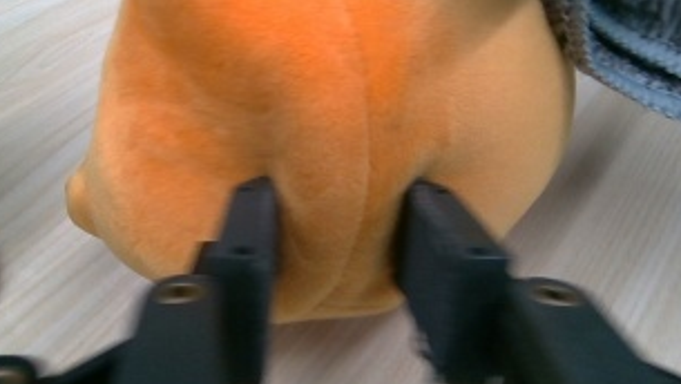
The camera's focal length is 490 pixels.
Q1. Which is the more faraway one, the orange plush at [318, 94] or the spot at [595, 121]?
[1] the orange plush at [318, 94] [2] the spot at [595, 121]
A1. 2

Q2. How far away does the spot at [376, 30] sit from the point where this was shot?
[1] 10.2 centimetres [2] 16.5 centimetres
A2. 1

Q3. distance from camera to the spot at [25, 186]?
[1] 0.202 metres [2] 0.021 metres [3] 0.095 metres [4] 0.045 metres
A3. 1

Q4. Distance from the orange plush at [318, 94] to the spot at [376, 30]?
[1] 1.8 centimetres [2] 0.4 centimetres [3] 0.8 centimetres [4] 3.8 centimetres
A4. 1

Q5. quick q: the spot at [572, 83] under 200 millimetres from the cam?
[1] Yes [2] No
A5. 1

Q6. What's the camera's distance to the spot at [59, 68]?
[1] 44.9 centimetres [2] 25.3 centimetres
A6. 2

